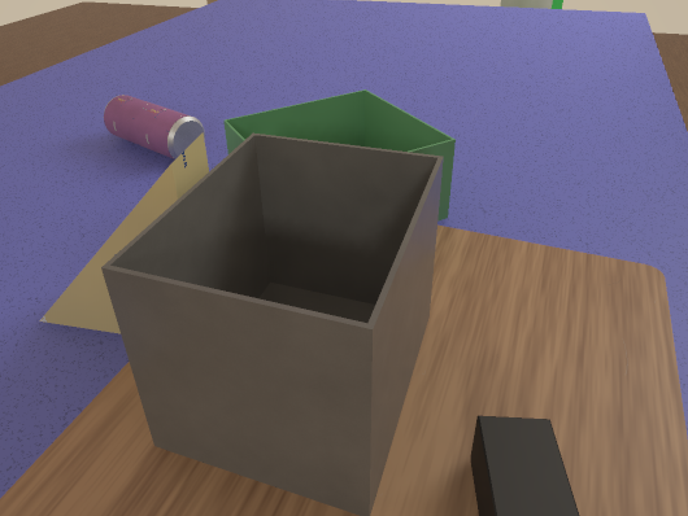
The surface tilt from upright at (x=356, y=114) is 0°.
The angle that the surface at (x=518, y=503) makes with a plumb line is 90°.
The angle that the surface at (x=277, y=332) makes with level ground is 90°.
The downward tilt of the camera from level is 37°.
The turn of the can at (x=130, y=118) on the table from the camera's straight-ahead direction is 53°.
